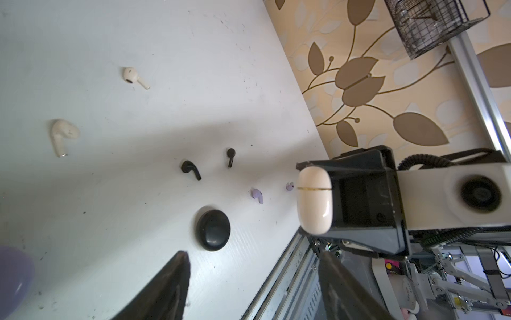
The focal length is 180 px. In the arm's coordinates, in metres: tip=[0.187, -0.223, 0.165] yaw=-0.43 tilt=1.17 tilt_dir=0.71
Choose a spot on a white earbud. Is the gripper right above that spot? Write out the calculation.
White earbud: at (64, 129)
Going straight down, the gripper lands at: (149, 268)
Offset right in the image ≈ -0.108 m
Offset up in the image ≈ 0.108 m
Image right, in the arm's axes = (cos(yaw), sin(yaw)) = (cos(-0.43), sin(-0.43)) = (0.909, -0.417)
Image up, in the arm's axes = (-sin(yaw), cos(yaw)) = (0.417, 0.909)
Move = offset right * image right + offset up * image up = -0.108 * (0.909, -0.417) + 0.108 * (0.417, 0.909) = (-0.053, 0.143) m
New position = tip + move = (0.187, -0.223) + (-0.053, 0.143) = (0.134, -0.080) m
Distance to move = sqrt((-0.053)^2 + 0.143^2) = 0.153 m
Lined up (within 0.02 m)? 0.153 >= 0.02, so no
